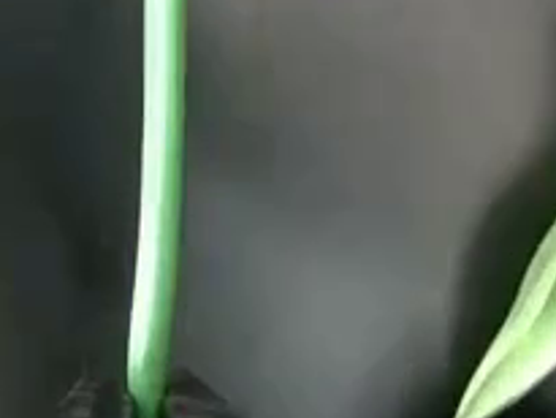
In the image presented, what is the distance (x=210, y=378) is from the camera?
0.452 feet

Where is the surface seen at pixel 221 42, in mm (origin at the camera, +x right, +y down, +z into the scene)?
(-8, -22, 122)

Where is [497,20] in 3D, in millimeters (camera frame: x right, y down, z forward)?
(29, -26, 133)

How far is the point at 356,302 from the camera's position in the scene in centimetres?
14.1

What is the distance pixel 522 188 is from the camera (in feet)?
0.465

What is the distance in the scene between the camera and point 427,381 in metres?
0.147

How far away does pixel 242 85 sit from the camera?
0.125 metres

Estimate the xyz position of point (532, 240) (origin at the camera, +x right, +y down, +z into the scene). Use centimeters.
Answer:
(3.7, 0.5, 14.4)

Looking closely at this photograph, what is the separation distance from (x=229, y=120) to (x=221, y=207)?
0.013m

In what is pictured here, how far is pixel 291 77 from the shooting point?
0.415ft

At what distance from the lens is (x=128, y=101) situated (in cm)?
11.9

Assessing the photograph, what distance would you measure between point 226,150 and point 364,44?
2.3 cm

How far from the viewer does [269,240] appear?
0.134 m

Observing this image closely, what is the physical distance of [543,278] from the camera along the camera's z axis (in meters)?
0.135
